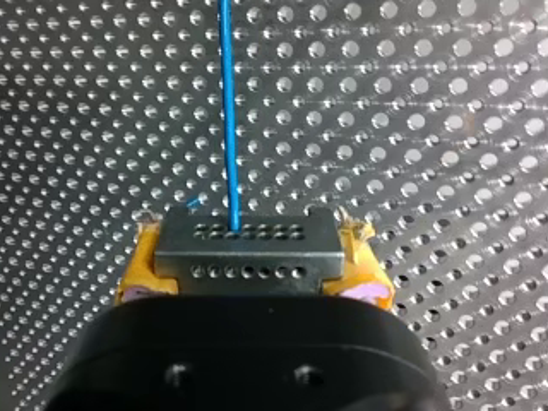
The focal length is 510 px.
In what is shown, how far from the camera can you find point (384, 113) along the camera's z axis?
307 mm

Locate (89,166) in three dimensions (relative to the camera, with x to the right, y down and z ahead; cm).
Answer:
(-14.5, -3.0, 39.7)

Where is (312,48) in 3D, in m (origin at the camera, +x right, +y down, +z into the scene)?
(0.023, -0.094, 0.312)

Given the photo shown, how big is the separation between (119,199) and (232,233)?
11.53 inches

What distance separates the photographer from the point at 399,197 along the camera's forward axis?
31.8cm

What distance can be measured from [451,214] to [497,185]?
3.0 centimetres

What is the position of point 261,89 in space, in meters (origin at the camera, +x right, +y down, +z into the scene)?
(-0.008, -0.074, 0.329)

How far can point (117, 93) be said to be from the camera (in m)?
0.369

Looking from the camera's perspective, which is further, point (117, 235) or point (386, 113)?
point (117, 235)

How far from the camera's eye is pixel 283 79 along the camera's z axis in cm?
32.4

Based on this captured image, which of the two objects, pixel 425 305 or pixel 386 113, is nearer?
pixel 386 113

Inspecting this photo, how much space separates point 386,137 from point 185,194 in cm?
14.9

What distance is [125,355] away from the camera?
7.6cm

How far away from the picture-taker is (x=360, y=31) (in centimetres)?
29.9

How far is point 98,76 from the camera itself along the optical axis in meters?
0.370

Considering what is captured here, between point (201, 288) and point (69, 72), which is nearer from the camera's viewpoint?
point (201, 288)

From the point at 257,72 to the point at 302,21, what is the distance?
4.1cm

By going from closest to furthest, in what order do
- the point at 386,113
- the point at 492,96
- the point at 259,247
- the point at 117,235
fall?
the point at 259,247 < the point at 492,96 < the point at 386,113 < the point at 117,235

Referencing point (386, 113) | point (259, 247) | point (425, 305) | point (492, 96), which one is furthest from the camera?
point (425, 305)

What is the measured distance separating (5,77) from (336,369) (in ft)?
1.370

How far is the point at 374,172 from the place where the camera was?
0.319m

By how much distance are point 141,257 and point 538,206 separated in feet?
0.806

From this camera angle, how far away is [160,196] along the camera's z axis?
1.262ft
